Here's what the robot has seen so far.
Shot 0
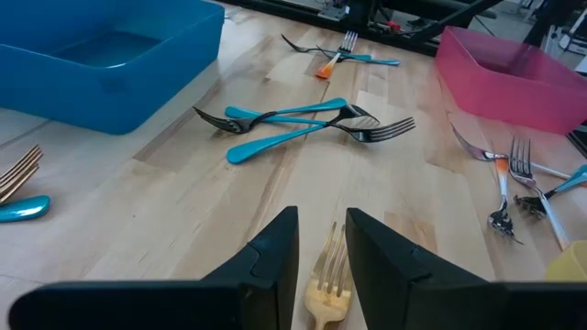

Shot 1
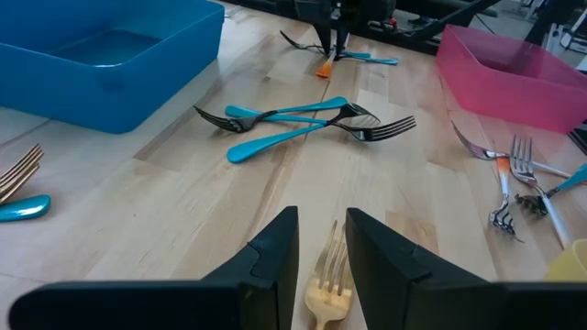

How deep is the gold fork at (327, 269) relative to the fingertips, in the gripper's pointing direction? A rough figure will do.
about 3 inches

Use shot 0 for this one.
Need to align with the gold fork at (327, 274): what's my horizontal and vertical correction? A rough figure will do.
0 inches right and 3 inches down

